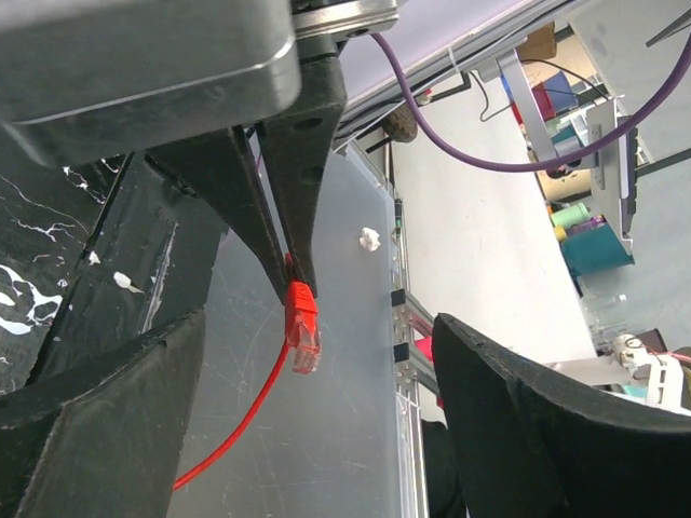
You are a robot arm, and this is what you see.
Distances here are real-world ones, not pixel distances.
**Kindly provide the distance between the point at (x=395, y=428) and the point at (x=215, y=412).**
35.8 cm

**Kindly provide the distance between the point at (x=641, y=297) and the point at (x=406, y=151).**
168.5 cm

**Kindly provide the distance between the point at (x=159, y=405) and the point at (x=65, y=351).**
26.6 cm

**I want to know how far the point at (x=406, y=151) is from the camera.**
330.7 cm

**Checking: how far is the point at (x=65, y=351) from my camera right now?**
31.9 cm

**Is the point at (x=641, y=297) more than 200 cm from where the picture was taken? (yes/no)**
yes

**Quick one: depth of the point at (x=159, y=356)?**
10.5 cm

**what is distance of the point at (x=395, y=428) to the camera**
69.2 cm

